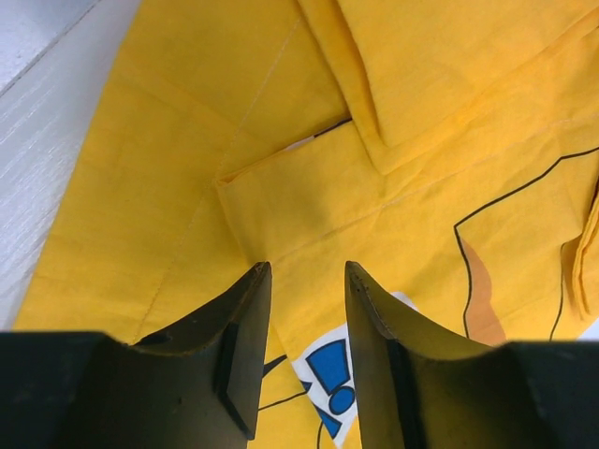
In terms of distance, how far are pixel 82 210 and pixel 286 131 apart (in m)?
0.080

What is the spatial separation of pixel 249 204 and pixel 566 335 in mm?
250

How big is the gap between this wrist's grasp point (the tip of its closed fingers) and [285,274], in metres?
0.019

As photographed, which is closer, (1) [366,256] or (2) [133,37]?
(2) [133,37]

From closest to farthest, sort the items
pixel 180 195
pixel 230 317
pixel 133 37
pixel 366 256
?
pixel 230 317, pixel 133 37, pixel 180 195, pixel 366 256

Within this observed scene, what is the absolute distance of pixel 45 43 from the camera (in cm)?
10.9

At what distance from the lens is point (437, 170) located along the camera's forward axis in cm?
17.1

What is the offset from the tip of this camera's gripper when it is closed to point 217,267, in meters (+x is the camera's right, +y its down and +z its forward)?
(-0.038, -0.001, 0.006)

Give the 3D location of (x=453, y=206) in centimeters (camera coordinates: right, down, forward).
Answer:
(7.5, -0.9, 18.2)

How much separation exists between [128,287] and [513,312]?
22.0 cm

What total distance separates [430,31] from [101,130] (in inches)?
4.78

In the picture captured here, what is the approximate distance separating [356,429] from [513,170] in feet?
0.565

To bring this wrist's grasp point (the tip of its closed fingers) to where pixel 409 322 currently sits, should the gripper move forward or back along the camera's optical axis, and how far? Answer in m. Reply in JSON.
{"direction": "back", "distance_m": 0.064}

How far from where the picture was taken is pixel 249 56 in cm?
12.9

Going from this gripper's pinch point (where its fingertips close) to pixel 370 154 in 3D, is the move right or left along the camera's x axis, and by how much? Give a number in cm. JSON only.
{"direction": "right", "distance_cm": 2.7}

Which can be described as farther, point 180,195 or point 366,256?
point 366,256

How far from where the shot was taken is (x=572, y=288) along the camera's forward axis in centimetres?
23.6

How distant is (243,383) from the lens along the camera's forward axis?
9.1 cm

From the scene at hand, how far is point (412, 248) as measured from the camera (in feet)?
0.606

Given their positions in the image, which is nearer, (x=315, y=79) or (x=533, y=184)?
(x=315, y=79)

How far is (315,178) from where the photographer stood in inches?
6.03

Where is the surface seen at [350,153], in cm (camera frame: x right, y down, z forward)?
(1.9, -3.0, 15.4)

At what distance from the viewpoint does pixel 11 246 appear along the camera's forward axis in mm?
125

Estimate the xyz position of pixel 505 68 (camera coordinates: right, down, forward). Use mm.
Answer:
(84, -65, 151)

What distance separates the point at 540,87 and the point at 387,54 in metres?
0.091

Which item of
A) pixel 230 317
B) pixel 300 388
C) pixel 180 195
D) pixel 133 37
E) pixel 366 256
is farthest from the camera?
pixel 300 388

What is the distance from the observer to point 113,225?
0.439ft
